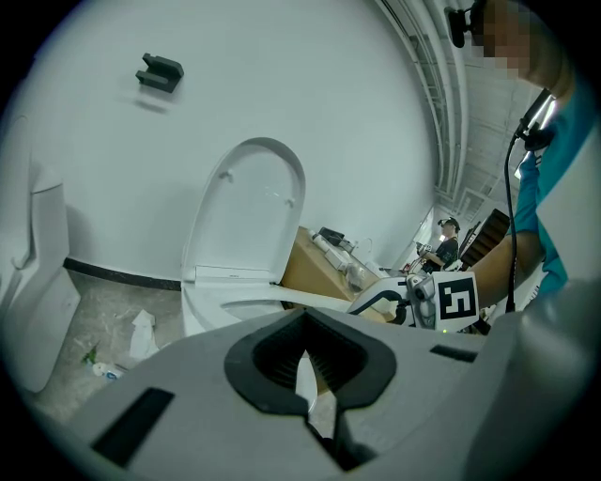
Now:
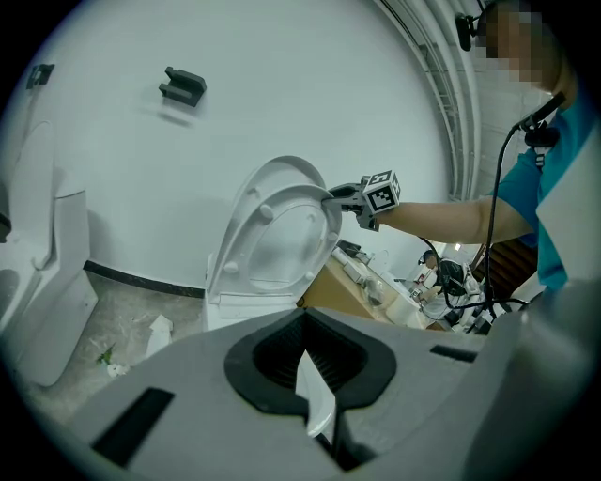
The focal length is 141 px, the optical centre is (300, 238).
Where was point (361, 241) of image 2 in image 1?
[344, 230]
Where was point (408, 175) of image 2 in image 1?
[392, 166]
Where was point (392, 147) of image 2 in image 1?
[376, 134]
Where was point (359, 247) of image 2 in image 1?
[342, 235]
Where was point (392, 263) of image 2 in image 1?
[377, 252]
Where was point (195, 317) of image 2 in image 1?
[177, 310]
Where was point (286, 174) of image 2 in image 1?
[261, 156]
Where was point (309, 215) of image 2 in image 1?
[287, 200]
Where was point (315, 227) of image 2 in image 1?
[293, 213]
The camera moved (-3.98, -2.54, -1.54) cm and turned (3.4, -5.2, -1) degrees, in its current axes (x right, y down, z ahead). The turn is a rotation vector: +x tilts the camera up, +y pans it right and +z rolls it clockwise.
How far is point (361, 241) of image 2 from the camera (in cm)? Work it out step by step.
Same point in image 1: (344, 230)
Lens distortion: small
Without the rotation = (344, 230) rotated by (-3.4, 5.2, 1) degrees = (358, 239)
Parallax in x = 358 - 361 = -3 px, too small to triangulate
Depth by eye: about 124.5 cm
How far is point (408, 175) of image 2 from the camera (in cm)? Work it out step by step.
Same point in image 1: (392, 166)
Lens distortion: too large to triangulate
Depth by eye: about 114.2 cm
